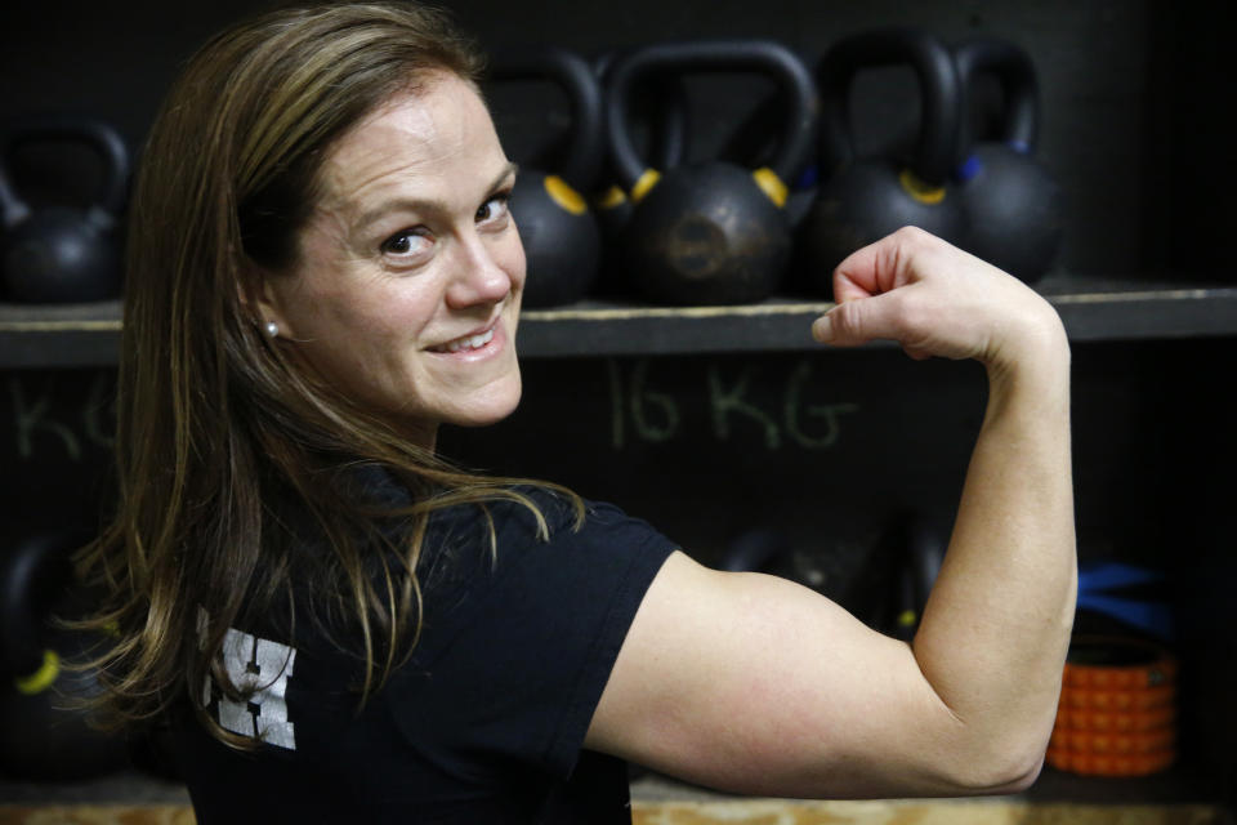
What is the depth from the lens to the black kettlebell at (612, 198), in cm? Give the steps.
Edge pixels: (625, 52), (622, 294)
True size across the view ≈ 34.8 cm
Size in pixels = √((625 − 622)² + (294 − 52)²) = 242 px
Focal length ≈ 1150 px
Depth = focal length × true size / size in pixels = 1150 × 34.8 / 242 = 165.4 cm
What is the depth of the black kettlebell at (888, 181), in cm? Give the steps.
Edge pixels: (830, 48), (828, 294)
True size across the view ≈ 30.3 cm
Size in pixels = √((830 − 828)² + (294 − 48)²) = 246 px
Depth = focal length × true size / size in pixels = 1150 × 30.3 / 246 = 141.6 cm
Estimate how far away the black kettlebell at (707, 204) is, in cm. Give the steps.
Edge pixels: (710, 41), (710, 305)
True size across the view ≈ 32.9 cm
Size in pixels = 305 − 41 = 264 px
Depth = focal length × true size / size in pixels = 1150 × 32.9 / 264 = 143.3 cm
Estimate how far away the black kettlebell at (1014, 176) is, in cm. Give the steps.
Edge pixels: (999, 39), (1014, 277)
True size across the view ≈ 30.5 cm
Size in pixels = √((1014 − 999)² + (277 − 39)²) = 238 px
Depth = focal length × true size / size in pixels = 1150 × 30.5 / 238 = 147.4 cm
